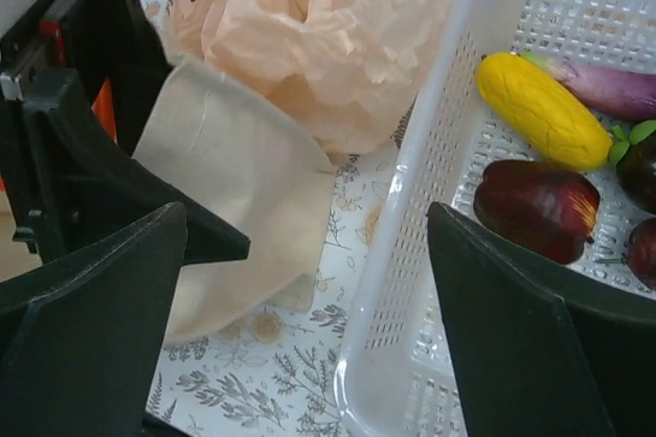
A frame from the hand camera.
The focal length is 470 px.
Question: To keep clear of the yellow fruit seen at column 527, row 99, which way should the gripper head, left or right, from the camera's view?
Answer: left

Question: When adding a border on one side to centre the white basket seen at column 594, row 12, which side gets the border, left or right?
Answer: right

